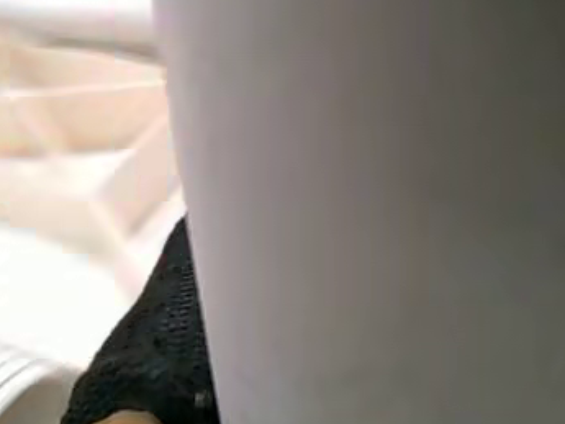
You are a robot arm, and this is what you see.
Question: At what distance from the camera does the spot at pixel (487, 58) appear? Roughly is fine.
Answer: 4cm

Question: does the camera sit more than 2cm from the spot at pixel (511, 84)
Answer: yes

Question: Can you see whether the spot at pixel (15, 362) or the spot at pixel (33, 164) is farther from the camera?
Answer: the spot at pixel (33, 164)

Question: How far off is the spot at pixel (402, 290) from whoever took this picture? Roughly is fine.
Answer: 5cm

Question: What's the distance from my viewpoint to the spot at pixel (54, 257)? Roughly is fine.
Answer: 23cm

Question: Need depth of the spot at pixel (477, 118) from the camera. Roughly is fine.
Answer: 4cm

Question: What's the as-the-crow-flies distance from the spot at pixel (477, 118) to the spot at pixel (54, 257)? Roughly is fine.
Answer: 21cm

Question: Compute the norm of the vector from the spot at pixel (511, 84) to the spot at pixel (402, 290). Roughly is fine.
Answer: 2cm

